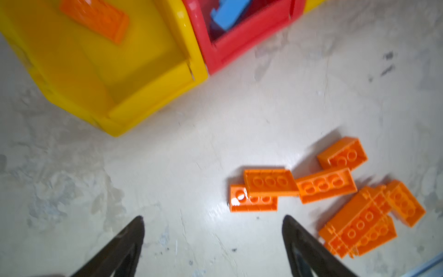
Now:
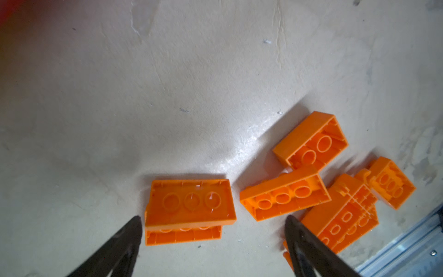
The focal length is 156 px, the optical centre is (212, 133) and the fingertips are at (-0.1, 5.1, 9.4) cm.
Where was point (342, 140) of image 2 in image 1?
[364, 156]
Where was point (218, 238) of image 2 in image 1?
[275, 210]
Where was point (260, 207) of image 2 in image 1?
[306, 193]
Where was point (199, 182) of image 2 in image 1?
[271, 171]
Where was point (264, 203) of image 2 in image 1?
[309, 189]
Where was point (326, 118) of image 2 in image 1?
[353, 139]
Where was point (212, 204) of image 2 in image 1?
[282, 183]
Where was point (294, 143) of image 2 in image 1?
[332, 152]
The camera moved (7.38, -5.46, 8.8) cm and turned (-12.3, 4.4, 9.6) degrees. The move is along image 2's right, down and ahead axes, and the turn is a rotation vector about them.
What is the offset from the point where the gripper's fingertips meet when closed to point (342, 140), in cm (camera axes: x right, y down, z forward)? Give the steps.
Match in image 1: (364, 156)
Lens distortion: small
Without the rotation = (364, 156) rotated by (12.3, -4.4, -9.6) degrees = (342, 99)
Shift in y = 99 - 140 = -41 px
Pixels from centre = 99 - 133 = -34 px
Depth = (focal length * move down - pixels from centre * move ahead) / shift = (156 * (-5.46) - (-34) * 8.8) / (-41) = (-851.76 - (-299.2)) / (-41) = -552.56 / (-41) = 13.5 cm
Right of the camera = (x - centre x) * depth / focal length = (342 - 212) * 13.5 / 156 = 11.2 cm
Down from the camera = (y - centre y) * depth / focal length = (140 - 133) * 13.5 / 156 = 0.6 cm
From the fingertips = (right, down, depth) - fingertips = (11.2, 0.6, 13.5) - (-0.1, 5.1, 9.4) = (11.3, -4.5, 4.1) cm
Would closing now pinch that exact spot? no
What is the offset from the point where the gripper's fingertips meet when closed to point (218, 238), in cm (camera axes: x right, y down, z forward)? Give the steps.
Match in image 1: (275, 210)
Lens distortion: small
Without the rotation = (275, 210) rotated by (12.3, -4.4, -9.6) degrees = (266, 161)
Shift in y = 161 - 238 = -77 px
Pixels from centre = 161 - 133 = 28 px
Depth = (focal length * move down - pixels from centre * move ahead) / shift = (156 * (-5.46) - 28 * 8.8) / (-77) = (-851.76 - 246.4) / (-77) = -1098.16 / (-77) = 14.3 cm
Right of the camera ≈ 0.5 cm
Down from the camera ≈ 9.0 cm
From the fingertips = (right, down, depth) - fingertips = (0.5, 9.0, 14.3) - (-0.1, 5.1, 9.4) = (0.6, 3.9, 4.9) cm
Would closing now pinch that exact spot? no
